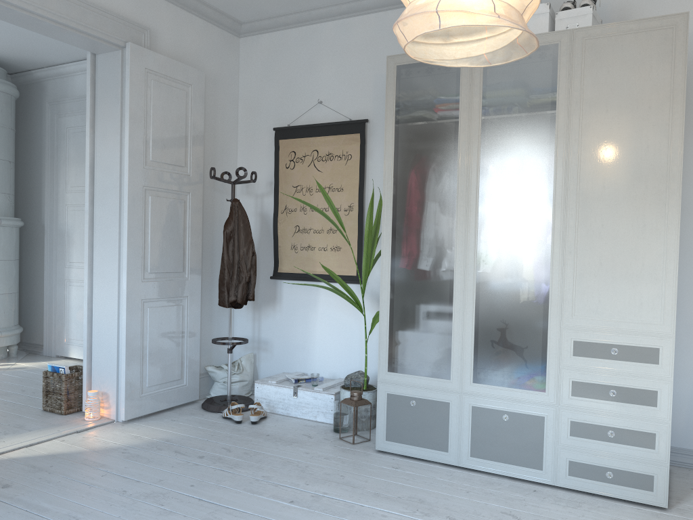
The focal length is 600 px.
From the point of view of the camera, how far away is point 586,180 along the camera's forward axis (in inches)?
110

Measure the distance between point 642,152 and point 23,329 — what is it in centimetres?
596

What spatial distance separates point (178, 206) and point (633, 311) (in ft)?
9.35

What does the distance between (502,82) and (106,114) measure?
12.6 feet

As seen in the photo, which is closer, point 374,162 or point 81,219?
point 374,162

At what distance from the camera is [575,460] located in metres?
2.83

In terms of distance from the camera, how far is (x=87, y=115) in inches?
151

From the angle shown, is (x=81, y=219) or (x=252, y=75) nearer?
(x=252, y=75)

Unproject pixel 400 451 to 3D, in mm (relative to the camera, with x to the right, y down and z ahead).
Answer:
(293, 983, 3263)

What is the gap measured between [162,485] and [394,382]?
1277 millimetres

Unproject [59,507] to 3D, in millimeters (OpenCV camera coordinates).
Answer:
(-1207, 996, 2528)

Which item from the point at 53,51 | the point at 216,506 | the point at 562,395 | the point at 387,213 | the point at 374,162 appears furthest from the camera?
the point at 53,51

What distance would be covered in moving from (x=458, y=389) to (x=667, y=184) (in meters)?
1.37

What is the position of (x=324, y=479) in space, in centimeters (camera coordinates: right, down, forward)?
(-11, 101, 291)

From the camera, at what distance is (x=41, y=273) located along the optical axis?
19.8 feet

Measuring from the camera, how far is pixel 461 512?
2.58 metres

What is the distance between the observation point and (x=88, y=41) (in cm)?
357

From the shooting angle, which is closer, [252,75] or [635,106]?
[635,106]

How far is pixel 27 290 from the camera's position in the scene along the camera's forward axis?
6.16 meters

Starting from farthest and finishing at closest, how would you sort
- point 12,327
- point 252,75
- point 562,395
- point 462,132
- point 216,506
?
point 12,327 → point 252,75 → point 462,132 → point 562,395 → point 216,506

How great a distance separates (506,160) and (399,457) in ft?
11.6

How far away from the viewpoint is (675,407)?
3279 millimetres

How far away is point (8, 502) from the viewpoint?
2560mm
